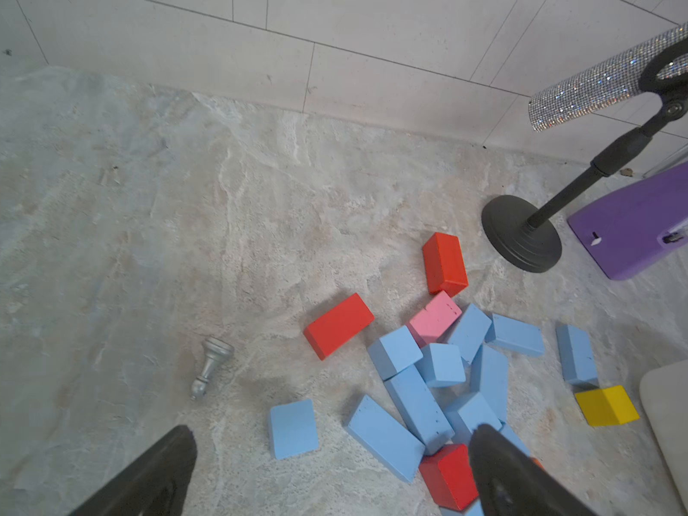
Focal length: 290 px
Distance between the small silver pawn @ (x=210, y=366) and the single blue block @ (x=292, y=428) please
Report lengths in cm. 7.2 cm
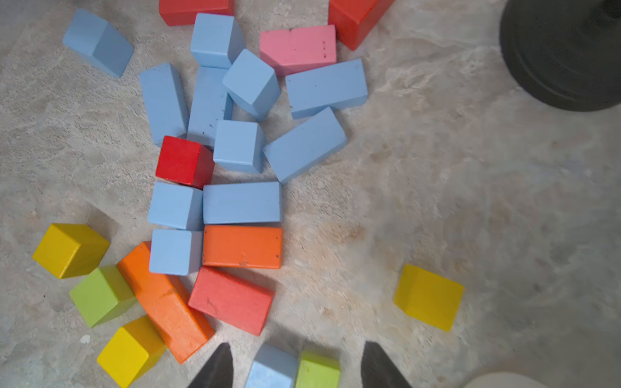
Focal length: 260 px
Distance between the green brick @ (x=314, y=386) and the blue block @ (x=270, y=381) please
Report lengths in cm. 3.4 cm
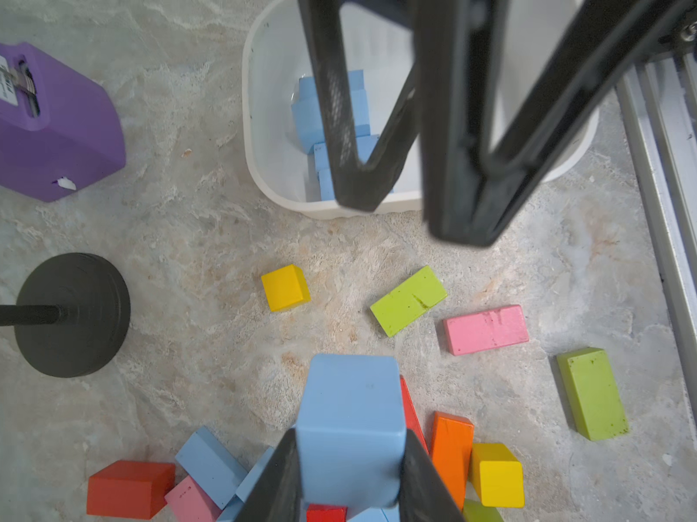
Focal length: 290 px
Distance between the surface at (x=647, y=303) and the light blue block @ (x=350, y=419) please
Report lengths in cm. 28.8 cm
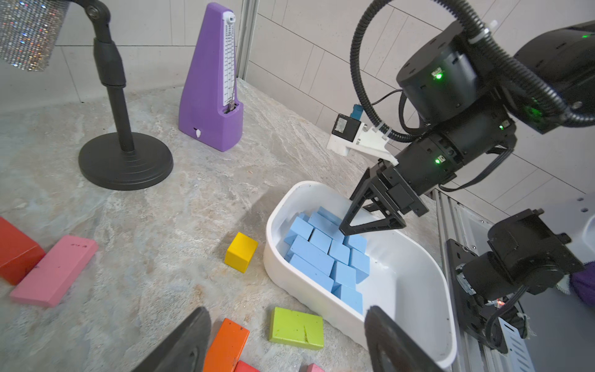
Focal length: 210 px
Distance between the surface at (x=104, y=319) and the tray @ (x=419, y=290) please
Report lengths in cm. 36.8 cm
